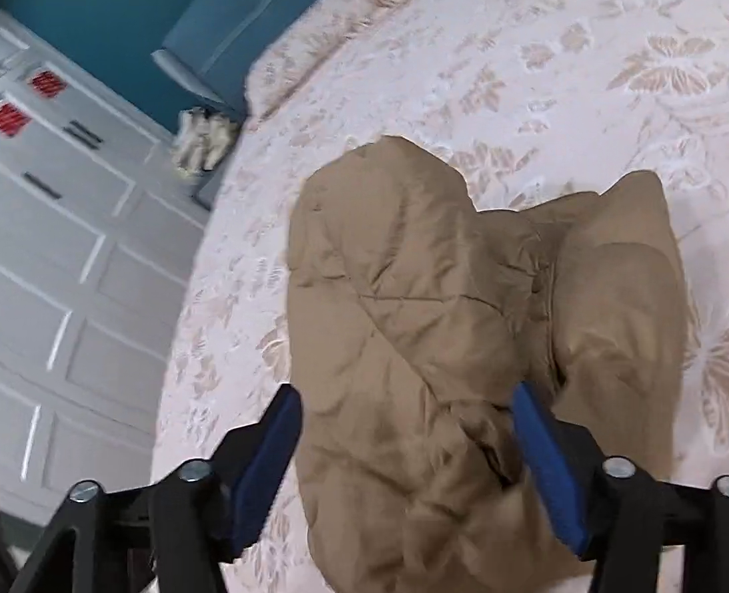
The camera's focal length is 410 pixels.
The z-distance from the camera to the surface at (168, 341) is 159.7 centimeters.
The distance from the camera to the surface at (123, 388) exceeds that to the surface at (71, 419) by 22.1 centimeters.
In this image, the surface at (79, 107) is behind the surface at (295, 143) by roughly 61.5 centimeters.
